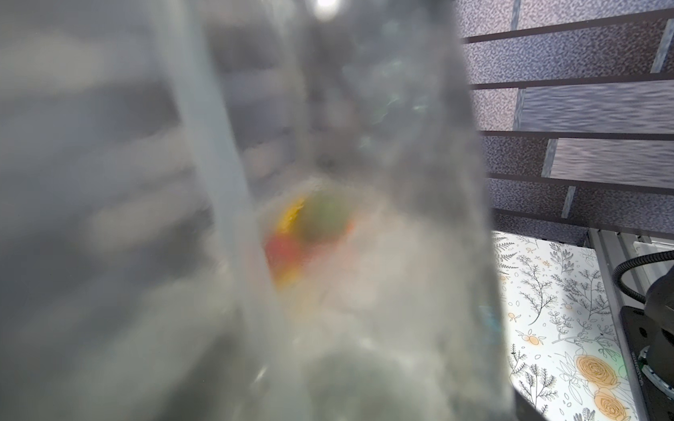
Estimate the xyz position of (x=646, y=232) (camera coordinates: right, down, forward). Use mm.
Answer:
(606, 40, 524)

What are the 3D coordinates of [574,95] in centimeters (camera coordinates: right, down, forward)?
(43.7, -20.0, 48.5)

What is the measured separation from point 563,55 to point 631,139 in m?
0.185

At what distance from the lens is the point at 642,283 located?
44.0 cm

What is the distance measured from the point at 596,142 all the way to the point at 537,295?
0.301 m

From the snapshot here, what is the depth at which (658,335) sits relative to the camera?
33.7 centimetres

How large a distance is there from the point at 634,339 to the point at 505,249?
0.211 meters

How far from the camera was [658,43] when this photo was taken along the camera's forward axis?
40.7cm

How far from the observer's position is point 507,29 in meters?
0.491

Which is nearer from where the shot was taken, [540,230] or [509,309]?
[509,309]

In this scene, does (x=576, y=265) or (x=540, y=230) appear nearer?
(x=576, y=265)

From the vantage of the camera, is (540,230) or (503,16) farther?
(540,230)

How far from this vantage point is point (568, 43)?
0.458m

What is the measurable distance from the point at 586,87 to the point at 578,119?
5.5 centimetres

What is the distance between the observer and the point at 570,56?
1.521 ft

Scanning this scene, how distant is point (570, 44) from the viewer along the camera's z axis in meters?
0.456

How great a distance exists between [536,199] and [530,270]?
184 mm

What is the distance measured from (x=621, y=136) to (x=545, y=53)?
0.196 meters

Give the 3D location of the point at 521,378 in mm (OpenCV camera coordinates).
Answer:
(236, 201, 352)

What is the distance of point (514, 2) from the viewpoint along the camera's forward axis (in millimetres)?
468

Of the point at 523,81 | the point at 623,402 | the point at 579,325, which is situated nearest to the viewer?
the point at 623,402

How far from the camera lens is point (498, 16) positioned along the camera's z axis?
489mm

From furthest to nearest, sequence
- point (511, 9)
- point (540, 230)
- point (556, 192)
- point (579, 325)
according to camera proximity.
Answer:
point (540, 230)
point (556, 192)
point (511, 9)
point (579, 325)
